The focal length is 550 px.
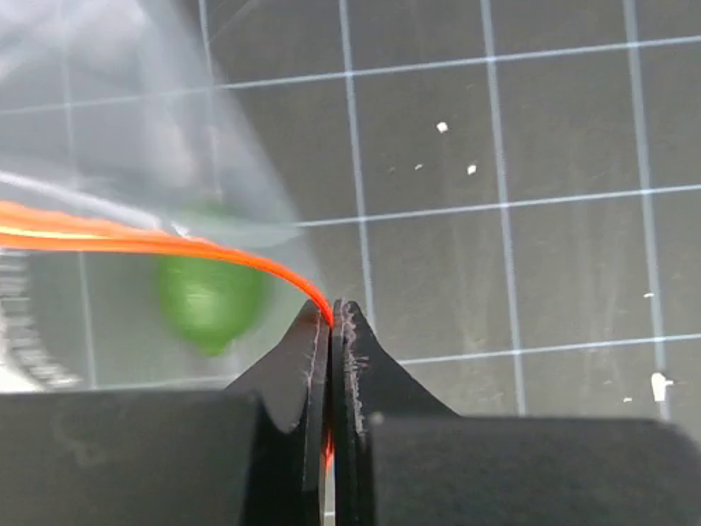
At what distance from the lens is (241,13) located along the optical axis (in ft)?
1.318

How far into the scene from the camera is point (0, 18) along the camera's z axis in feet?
1.318

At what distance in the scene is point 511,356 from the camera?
40.7 cm

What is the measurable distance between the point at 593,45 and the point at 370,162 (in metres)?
0.183

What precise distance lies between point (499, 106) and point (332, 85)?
0.123 metres

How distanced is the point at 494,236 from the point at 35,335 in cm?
35.2

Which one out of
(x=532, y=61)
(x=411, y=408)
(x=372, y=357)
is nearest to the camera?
(x=411, y=408)

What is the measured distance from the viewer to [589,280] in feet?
1.324

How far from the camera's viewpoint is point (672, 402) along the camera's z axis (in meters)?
0.406

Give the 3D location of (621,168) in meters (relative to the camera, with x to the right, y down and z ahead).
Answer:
(0.197, -0.069, 0.401)

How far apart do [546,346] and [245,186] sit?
0.822ft

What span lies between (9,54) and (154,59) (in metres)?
0.111

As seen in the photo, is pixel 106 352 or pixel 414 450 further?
pixel 106 352

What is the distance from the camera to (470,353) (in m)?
0.407

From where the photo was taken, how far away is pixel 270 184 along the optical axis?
1.330 feet

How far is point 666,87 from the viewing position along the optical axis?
0.398 m

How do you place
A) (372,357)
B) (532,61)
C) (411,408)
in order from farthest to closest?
(532,61)
(372,357)
(411,408)

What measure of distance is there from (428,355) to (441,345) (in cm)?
1.2

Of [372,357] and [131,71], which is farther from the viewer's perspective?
[131,71]

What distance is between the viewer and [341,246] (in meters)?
0.406

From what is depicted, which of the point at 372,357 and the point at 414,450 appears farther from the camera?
the point at 372,357

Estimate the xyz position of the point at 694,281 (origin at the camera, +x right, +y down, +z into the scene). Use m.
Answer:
(0.250, 0.014, 0.402)

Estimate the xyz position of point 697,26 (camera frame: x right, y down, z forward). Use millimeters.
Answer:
(252, -173, 397)
